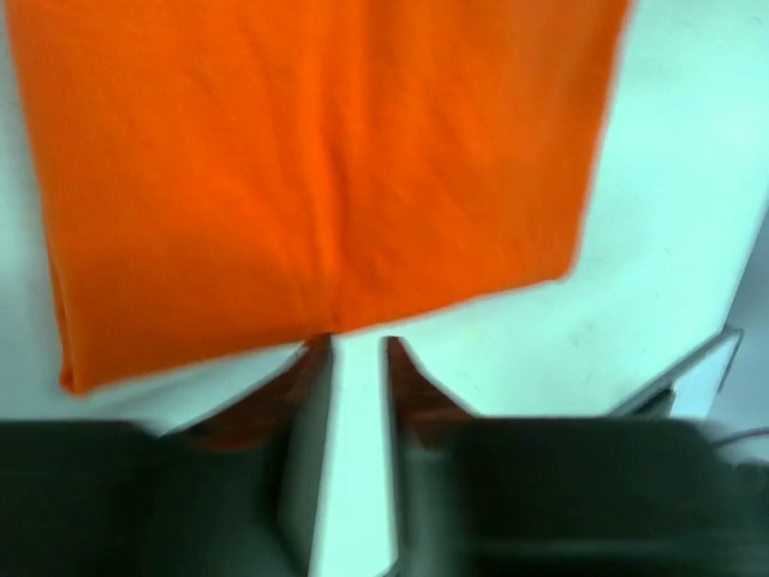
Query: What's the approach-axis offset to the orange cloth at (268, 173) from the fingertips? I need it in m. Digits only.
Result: 0.027
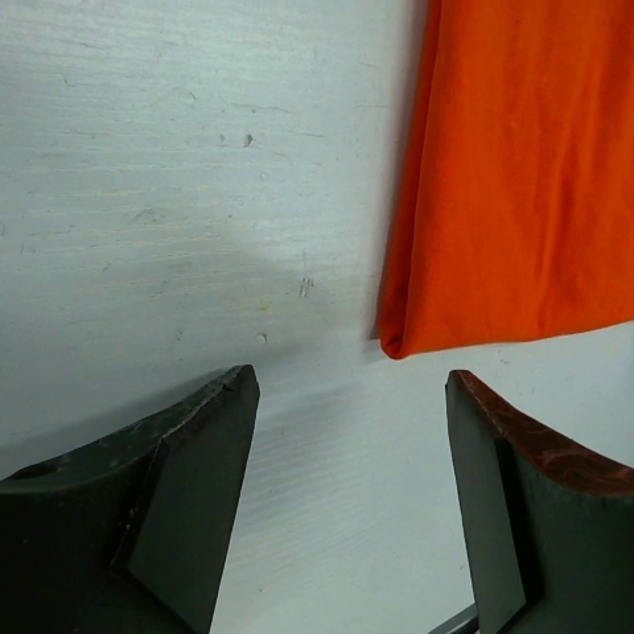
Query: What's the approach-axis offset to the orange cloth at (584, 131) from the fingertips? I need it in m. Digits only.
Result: 0.097
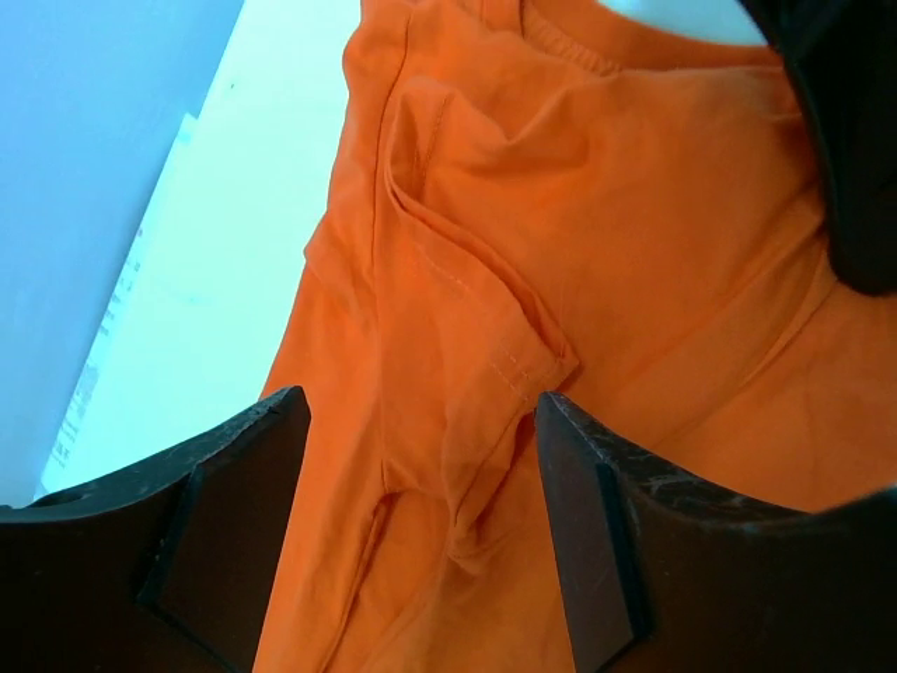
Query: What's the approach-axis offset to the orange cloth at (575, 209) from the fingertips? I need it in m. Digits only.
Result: 0.078
